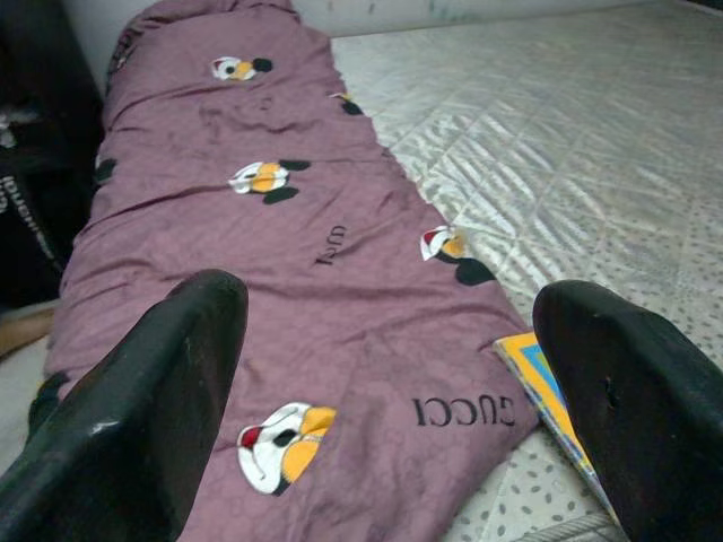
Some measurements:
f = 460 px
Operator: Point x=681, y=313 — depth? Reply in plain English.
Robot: The z-distance from the camera to point x=681, y=313 is 50.2 cm.
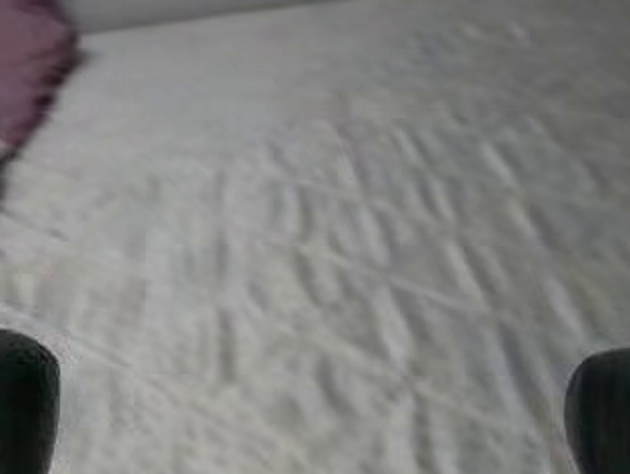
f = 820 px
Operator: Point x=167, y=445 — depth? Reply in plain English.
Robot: The z-distance from the camera to point x=167, y=445 is 49.7 cm.
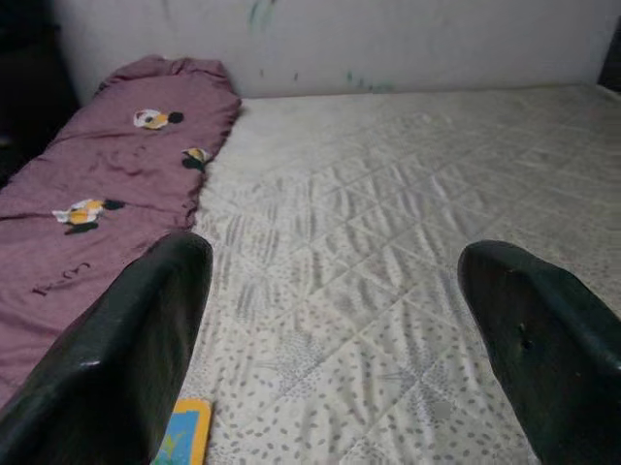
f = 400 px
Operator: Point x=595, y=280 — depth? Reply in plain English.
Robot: The z-distance from the camera to point x=595, y=280 is 58.1 cm.
